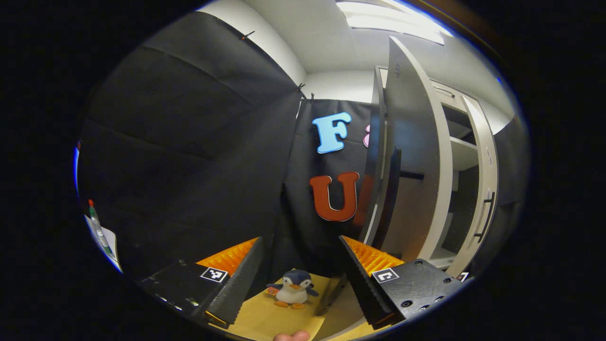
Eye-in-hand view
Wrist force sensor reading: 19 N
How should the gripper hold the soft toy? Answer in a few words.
Gently, around its body.
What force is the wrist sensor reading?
The wrist force sensor reads 19 N.
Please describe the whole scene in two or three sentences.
A gripper with orange fingertips reaches towards a small penguin toy on a yellowish surface. Behind it, black sheeting covers the walls, with a light blue letter and a reddish-brown letter on it. On the right, a tall cabinet stands with a door open.
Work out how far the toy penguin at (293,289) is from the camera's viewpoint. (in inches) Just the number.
14.8
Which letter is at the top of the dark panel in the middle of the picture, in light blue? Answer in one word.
F
